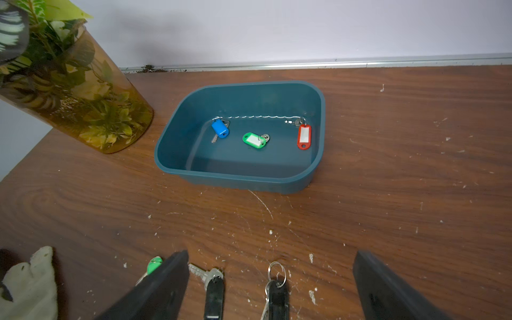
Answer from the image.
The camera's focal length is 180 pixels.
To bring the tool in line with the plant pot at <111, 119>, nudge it left.
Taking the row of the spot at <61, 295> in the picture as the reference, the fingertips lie above it.
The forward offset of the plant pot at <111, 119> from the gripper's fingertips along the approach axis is 29 centimetres.
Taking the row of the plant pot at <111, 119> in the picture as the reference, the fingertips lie below it.
